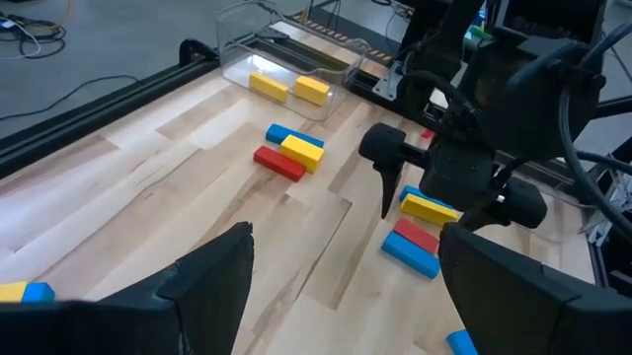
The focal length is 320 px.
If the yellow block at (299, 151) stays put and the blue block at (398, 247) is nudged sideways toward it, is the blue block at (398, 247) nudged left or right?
left
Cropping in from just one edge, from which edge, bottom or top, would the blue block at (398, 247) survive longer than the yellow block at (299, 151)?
top
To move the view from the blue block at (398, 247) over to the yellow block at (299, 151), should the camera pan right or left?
left
